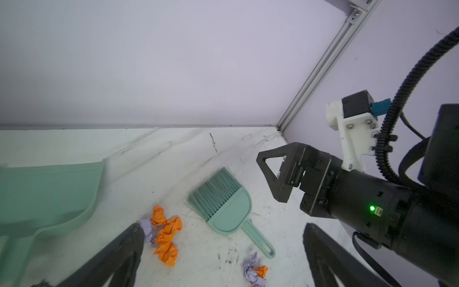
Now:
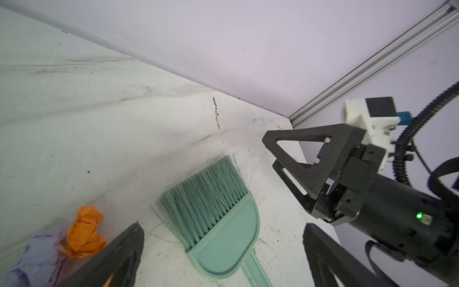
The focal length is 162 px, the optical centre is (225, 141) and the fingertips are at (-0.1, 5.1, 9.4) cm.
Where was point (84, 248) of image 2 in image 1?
[159, 221]
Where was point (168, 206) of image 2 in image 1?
[192, 201]
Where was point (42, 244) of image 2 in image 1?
[145, 220]
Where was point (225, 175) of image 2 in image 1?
[224, 179]
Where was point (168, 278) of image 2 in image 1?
[199, 235]
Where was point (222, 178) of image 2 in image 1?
[222, 181]
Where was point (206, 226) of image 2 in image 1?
[215, 208]
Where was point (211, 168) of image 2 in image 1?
[214, 177]
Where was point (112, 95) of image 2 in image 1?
[153, 152]
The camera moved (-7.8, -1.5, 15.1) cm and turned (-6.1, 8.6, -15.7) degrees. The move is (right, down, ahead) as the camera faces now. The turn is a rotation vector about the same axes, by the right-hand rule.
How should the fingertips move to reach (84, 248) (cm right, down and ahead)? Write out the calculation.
In image 1: (159, 221)
Lens distortion: small, but non-square pixels can throw off triangulation
Depth ≈ 12.0 cm
Right of the camera ≈ -10.5 cm
Down from the camera ≈ 7.4 cm
Offset = (right, down, depth) − fingertips = (-10.5, 7.4, 12.0) − (-0.1, 5.1, 9.4) = (-10.4, 2.3, 2.6) cm
Is that point where the fingertips would close? no
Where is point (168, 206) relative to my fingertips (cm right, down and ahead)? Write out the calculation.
In image 1: (192, 201)
Lens distortion: small, but non-square pixels can throw off triangulation
Depth ≈ 17.2 cm
Right of the camera ≈ -6.1 cm
Down from the camera ≈ 6.5 cm
Offset = (right, down, depth) − fingertips = (-6.1, 6.5, 17.2) − (-0.1, 5.1, 9.4) = (-6.0, 1.4, 7.8) cm
Is that point where the fingertips would close? no
